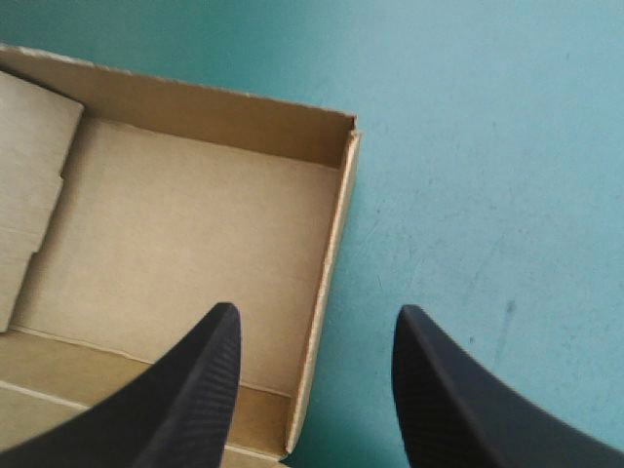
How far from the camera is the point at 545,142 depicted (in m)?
0.376

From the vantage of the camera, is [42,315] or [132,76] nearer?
[132,76]

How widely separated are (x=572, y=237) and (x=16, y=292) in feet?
1.346

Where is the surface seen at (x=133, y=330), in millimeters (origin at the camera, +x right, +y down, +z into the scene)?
(-133, 89, 364)

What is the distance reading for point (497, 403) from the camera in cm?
7.7

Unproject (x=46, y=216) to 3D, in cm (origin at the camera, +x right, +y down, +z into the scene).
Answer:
(-20.2, 0.4, 37.1)

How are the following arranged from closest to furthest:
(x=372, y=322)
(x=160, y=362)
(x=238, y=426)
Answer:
(x=160, y=362)
(x=238, y=426)
(x=372, y=322)

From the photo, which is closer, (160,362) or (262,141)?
(160,362)

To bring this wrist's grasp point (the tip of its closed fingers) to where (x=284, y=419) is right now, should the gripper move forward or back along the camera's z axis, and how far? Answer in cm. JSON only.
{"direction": "forward", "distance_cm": 18.3}

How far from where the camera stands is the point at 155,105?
0.344 metres

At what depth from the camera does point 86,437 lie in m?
0.065

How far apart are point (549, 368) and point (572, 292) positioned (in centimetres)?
5.7

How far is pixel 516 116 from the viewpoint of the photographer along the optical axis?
382 mm

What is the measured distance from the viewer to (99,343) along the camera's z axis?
0.363 m

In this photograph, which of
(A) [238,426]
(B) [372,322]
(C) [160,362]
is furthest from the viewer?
(B) [372,322]

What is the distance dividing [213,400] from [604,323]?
342 millimetres

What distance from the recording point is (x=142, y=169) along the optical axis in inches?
15.40

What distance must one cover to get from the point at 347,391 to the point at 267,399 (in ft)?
0.188

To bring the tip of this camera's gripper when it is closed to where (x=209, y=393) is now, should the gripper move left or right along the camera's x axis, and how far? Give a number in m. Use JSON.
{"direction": "left", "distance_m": 0.021}

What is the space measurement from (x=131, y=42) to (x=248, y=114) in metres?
0.170

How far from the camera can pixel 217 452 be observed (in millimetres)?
99

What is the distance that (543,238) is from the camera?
0.361 m

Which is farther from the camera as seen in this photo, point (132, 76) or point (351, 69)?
point (351, 69)

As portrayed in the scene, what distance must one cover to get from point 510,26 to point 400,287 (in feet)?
0.763

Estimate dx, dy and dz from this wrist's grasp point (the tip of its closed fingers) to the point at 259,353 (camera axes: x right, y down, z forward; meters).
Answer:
(-0.039, 0.073, 0.233)

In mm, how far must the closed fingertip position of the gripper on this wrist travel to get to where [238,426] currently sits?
187

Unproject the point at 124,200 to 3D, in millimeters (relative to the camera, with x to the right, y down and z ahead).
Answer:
(-149, -9, 386)
